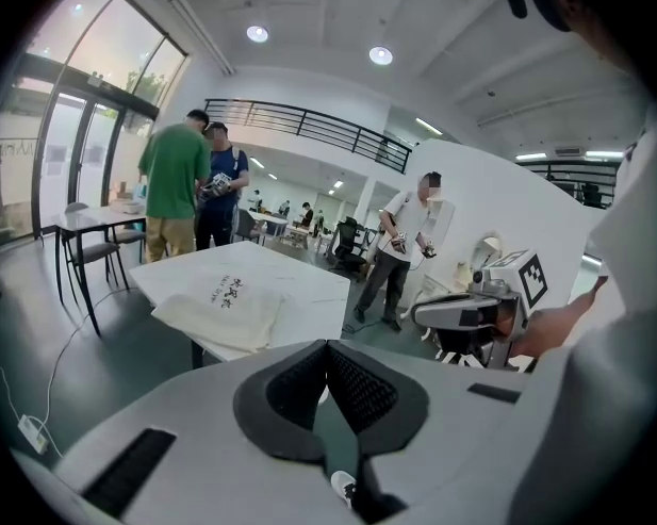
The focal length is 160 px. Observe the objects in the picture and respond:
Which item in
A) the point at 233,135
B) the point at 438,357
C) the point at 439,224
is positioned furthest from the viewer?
the point at 233,135

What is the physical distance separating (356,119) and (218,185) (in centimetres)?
452.9

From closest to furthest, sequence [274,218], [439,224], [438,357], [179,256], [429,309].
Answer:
[429,309] < [179,256] < [438,357] < [439,224] < [274,218]

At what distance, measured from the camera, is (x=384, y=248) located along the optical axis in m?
1.66

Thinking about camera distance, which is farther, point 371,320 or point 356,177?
point 356,177

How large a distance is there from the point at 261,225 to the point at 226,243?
1454mm

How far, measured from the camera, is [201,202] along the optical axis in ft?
3.97

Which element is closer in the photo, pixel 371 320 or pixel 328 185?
pixel 371 320

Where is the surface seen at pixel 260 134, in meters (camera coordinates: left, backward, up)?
(1.833, -3.454, 3.475)

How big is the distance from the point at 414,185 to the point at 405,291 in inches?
104.09

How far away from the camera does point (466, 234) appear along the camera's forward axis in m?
1.90

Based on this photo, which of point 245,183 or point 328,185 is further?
point 328,185

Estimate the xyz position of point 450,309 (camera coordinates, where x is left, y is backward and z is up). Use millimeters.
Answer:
(-135, -149, -52)

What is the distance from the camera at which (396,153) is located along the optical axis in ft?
13.04

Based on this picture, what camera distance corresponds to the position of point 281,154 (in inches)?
156.02

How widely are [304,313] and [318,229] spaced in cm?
521.7

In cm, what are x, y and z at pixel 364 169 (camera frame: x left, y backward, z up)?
(-98.8, -393.4, 250.6)

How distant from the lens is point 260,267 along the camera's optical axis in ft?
2.27

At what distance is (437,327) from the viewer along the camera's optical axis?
0.16 meters

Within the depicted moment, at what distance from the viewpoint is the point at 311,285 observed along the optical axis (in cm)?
69.8

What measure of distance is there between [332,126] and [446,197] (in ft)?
11.32

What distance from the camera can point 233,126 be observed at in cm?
326.6

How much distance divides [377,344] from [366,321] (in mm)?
404
